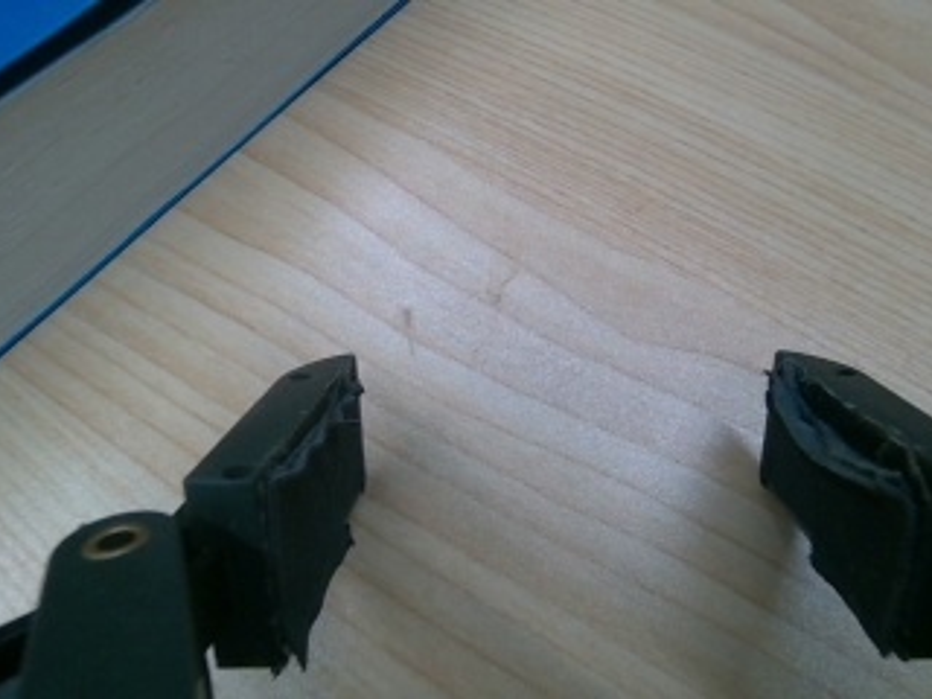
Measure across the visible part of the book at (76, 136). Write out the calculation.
True span ≈ 3.3 cm
Edges: (28, 80), (150, 221)
Apparent span = √((150 − 28)² + (221 − 80)²) = 186 px
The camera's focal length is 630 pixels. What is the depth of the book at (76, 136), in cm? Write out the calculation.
Depth = focal length × true span ÷ apparent span = 630 × 3.3 ÷ 186 = 11.2 cm
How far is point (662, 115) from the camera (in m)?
0.14
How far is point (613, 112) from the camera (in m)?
0.14
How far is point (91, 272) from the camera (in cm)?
12.3
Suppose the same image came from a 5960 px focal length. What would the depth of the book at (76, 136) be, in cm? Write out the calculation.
Depth = focal length × true span ÷ apparent span = 5960 × 3.3 ÷ 186 = 105.7 cm
